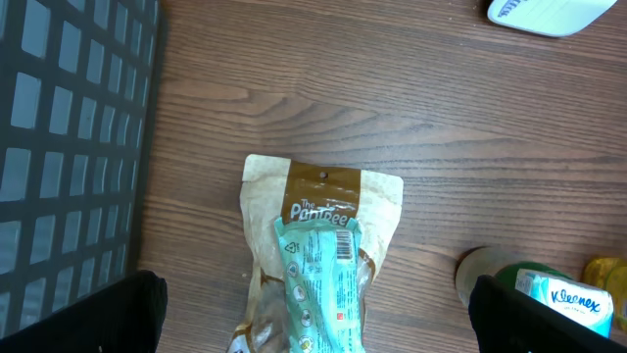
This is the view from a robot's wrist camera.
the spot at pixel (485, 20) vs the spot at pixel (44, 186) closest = The spot at pixel (44, 186).
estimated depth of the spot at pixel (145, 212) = 12 inches.
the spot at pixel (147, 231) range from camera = 12 inches.
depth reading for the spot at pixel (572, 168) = 12 inches.
